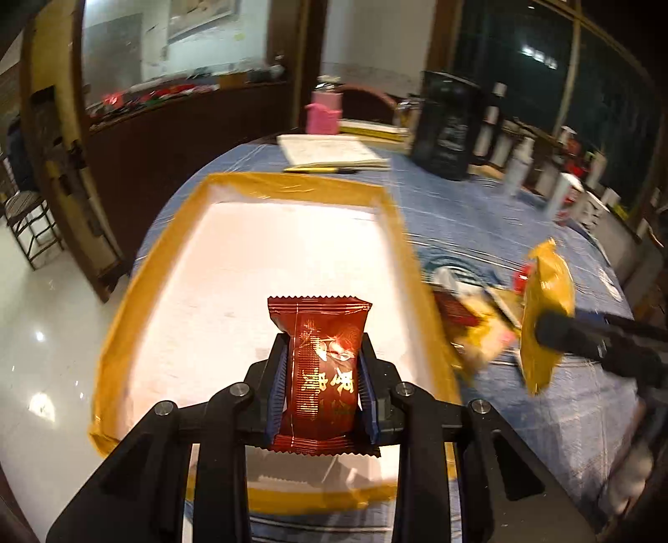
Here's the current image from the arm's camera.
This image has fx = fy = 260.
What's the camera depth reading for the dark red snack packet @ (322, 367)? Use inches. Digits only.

3.7

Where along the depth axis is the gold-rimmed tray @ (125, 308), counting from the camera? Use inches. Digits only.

5.8

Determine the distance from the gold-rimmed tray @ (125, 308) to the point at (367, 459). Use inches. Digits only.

7.8

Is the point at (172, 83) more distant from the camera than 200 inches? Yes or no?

No

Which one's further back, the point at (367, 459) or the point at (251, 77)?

point at (251, 77)

